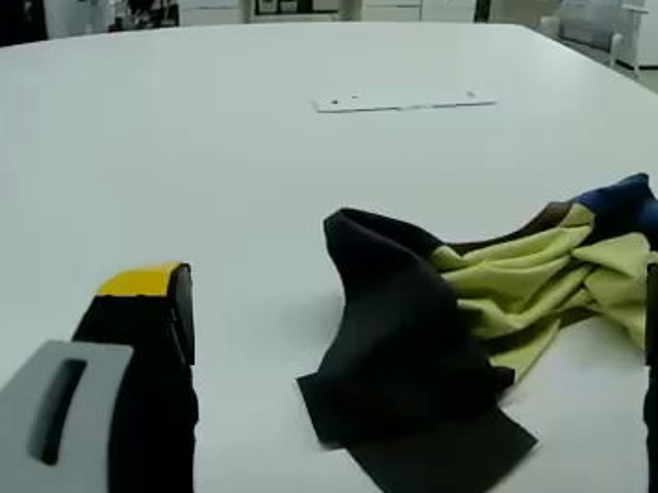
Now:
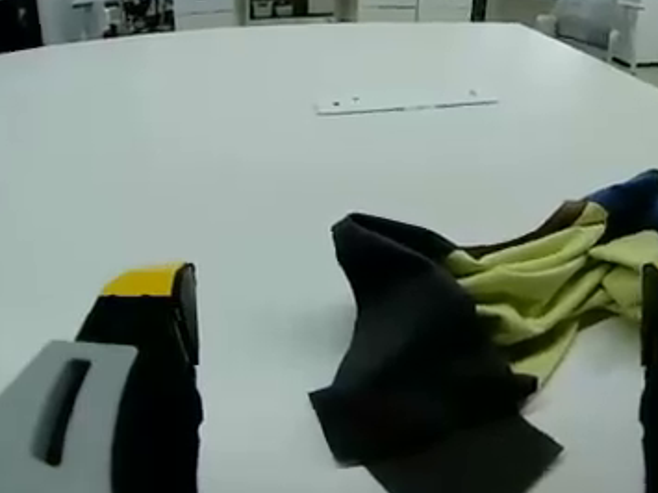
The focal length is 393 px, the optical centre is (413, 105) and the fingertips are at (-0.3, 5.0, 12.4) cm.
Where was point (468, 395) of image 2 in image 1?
[449, 387]
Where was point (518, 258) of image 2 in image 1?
[501, 255]
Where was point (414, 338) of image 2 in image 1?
[398, 328]
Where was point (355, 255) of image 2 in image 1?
[346, 248]
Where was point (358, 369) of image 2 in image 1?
[344, 356]
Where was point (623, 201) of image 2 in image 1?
[608, 204]
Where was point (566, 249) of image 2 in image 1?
[549, 248]
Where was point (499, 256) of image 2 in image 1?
[483, 253]
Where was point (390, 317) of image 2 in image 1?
[376, 309]
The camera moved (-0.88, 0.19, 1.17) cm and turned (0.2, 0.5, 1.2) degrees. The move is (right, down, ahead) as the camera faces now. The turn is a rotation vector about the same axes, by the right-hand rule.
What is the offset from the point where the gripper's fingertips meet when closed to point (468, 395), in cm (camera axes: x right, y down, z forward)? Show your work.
In image 1: (449, 387)
Lens distortion: too large to triangulate
Estimated depth ~ 17.7 cm
Right of the camera ~ 3.1 cm
Down from the camera ~ 16.5 cm
Offset = (right, down, depth) - fingertips = (3.1, 16.5, 17.7) - (-0.3, 5.0, 12.4) = (3.4, 11.5, 5.3) cm
If I closed now, would that point be between the fingertips? no
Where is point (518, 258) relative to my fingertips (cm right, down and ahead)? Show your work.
In image 1: (501, 255)
Lens distortion: too large to triangulate
Estimated depth ~ 25.0 cm
Right of the camera ~ 7.2 cm
Down from the camera ~ 10.5 cm
Offset = (right, down, depth) - fingertips = (7.2, 10.5, 25.0) - (-0.3, 5.0, 12.4) = (7.5, 5.5, 12.6) cm
If I closed now, would that point be between the fingertips? no
